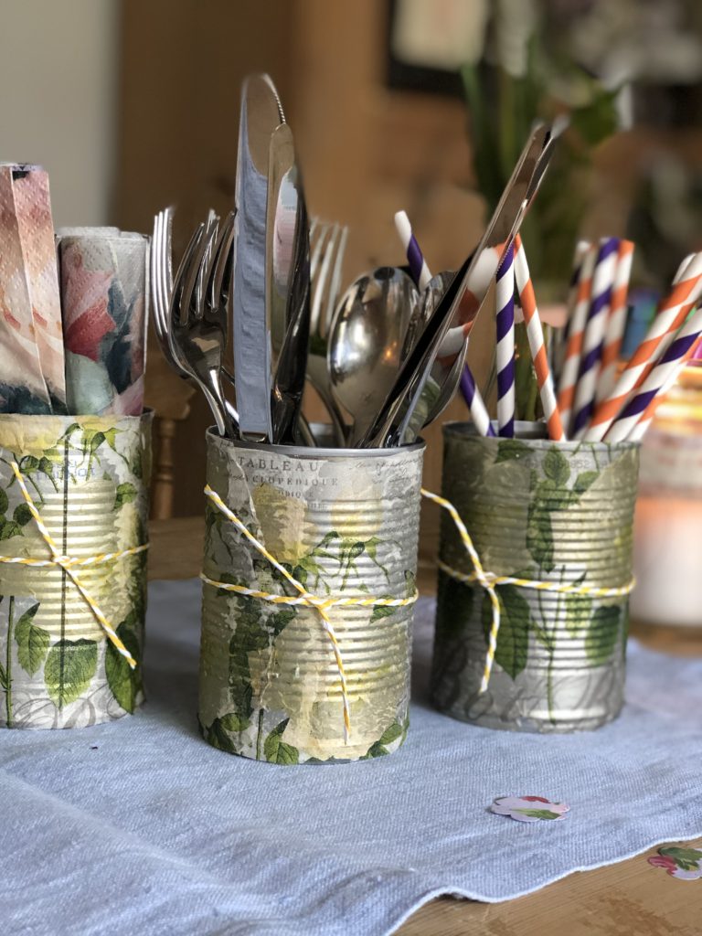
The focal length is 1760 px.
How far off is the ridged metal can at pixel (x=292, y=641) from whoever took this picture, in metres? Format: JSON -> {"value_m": 0.612}
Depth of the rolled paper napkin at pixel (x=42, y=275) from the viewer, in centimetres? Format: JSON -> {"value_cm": 61.8}
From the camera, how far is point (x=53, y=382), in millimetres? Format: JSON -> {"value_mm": 628}
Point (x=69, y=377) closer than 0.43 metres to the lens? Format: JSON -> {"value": false}
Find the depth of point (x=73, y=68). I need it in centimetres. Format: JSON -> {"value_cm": 80.4}
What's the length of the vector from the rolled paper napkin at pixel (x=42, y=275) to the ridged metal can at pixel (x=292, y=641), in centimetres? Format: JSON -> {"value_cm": 15.5}
